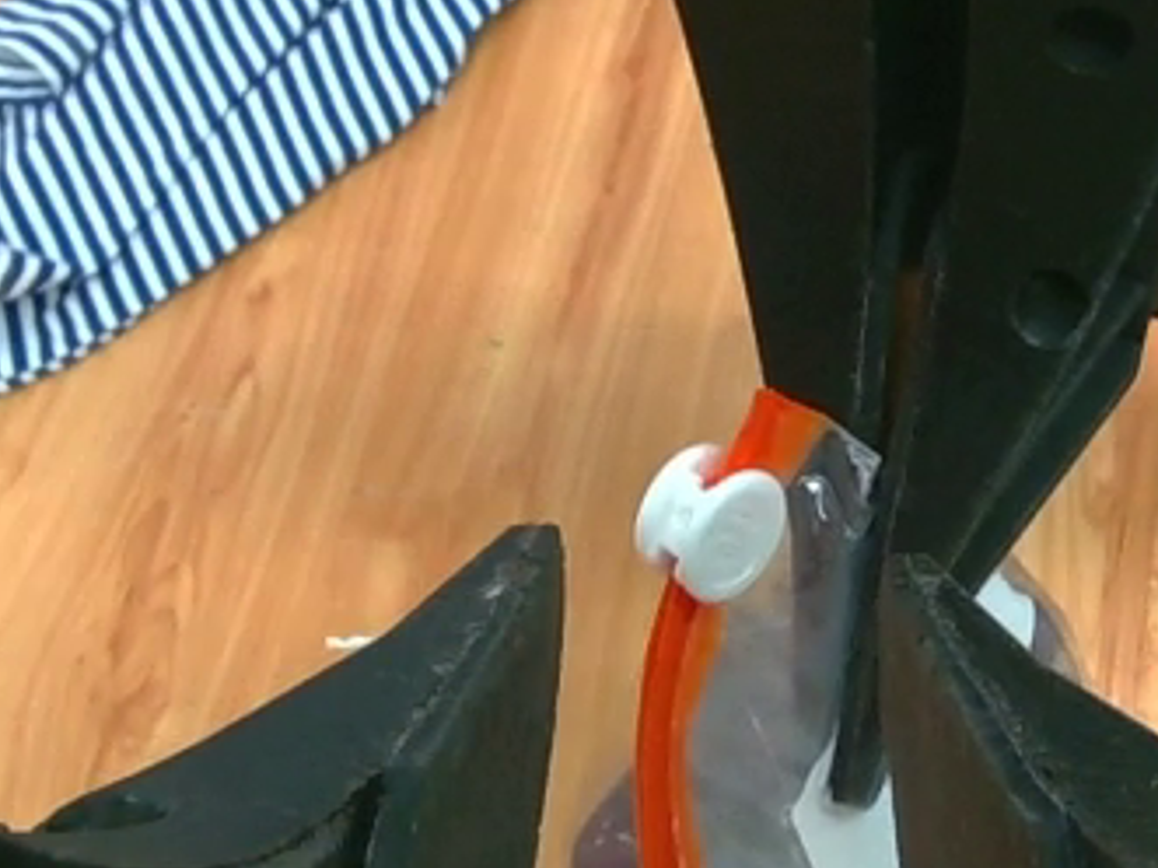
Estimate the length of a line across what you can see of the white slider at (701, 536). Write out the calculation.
Real size ≈ 1.3 cm
Edge pixels: (675, 576), (743, 474)
Apparent size = √((743 - 675)² + (576 - 474)²) = 123 px
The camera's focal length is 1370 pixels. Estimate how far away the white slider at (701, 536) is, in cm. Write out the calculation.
Distance = focal length × real size / apparent size = 1370 × 1.3 / 123 = 14.5 cm
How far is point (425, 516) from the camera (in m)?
0.443
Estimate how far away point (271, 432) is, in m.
0.460
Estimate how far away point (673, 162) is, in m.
0.495
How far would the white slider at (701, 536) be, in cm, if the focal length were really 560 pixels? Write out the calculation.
Distance = focal length × real size / apparent size = 560 × 1.3 / 123 = 5.9 cm
